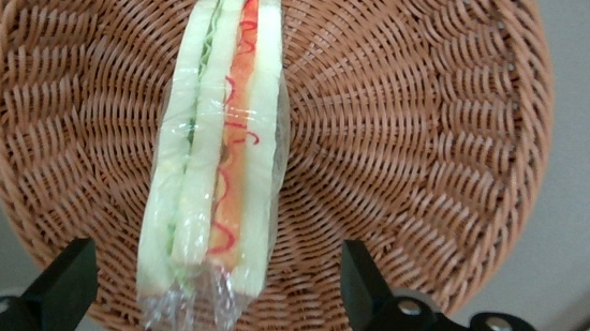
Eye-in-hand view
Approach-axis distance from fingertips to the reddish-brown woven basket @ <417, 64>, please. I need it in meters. 0.087
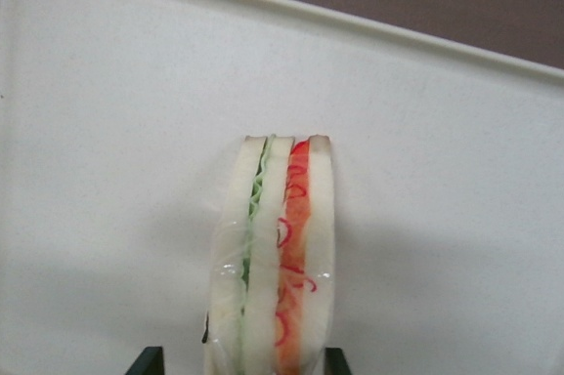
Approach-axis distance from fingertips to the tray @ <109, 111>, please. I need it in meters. 0.061
